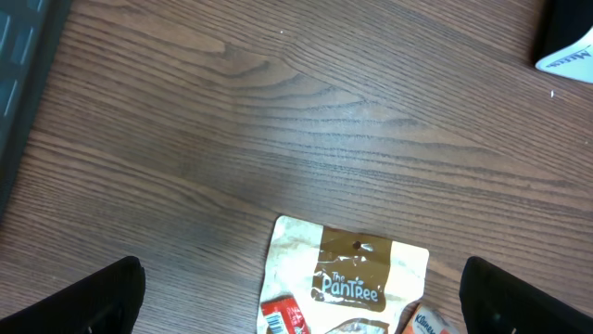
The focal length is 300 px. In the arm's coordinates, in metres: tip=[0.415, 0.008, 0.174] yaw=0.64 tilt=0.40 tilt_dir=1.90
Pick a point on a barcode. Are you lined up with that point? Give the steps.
Barcode: pixel (274, 320)
Going straight down, the gripper lands at: (271, 190)
Error right in the image: about 0.003 m
Error up in the image: about -0.113 m
Image right, in the arm's axes = (cos(yaw), sin(yaw)) = (cos(0.64), sin(0.64)) = (0.802, 0.597)
Image up, in the arm's axes = (-sin(yaw), cos(yaw)) = (-0.597, 0.802)
Move = error right * image right + error up * image up = 0.003 * (0.802, 0.597) + (-0.113) * (-0.597, 0.802) = (0.070, -0.089) m
New position = tip + move = (0.415, 0.008) + (0.070, -0.089) = (0.485, -0.081) m
Length of the move = sqrt(0.070^2 + (-0.089)^2) = 0.113 m
Lined up (within 0.02 m)? 0.113 >= 0.02, so no
